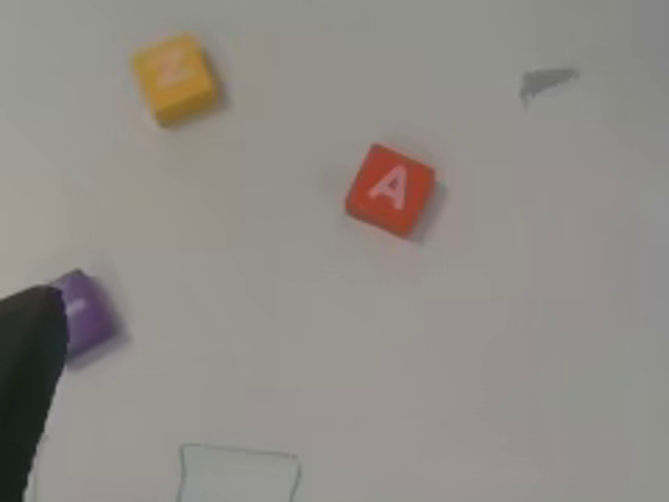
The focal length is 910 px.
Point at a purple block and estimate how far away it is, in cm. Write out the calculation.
Location: (90, 316)
Edge pixels: (75, 270), (93, 346)
Span in the image = √((93 - 75)² + (346 - 270)²) = 78 px
Physical span ≈ 3.3 cm
Distance = focal length × physical span / span in the image = 910 × 3.3 / 78 = 38.5 cm
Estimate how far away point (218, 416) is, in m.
0.387
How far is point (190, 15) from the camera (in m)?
0.420
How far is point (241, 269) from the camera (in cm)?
39.9
